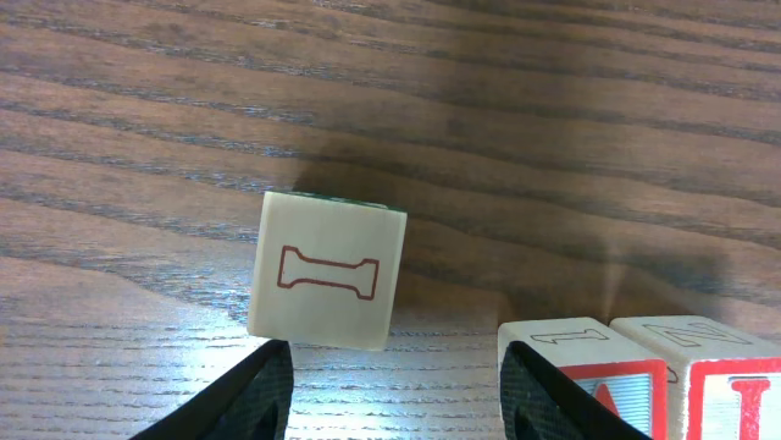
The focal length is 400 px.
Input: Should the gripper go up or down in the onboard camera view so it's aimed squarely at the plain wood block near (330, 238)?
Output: Up.
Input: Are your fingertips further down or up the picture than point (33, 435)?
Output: Up.
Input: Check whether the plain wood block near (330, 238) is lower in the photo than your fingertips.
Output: No.
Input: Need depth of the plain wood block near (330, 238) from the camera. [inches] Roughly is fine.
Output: 3 in.
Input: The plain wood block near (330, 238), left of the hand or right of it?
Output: Left.
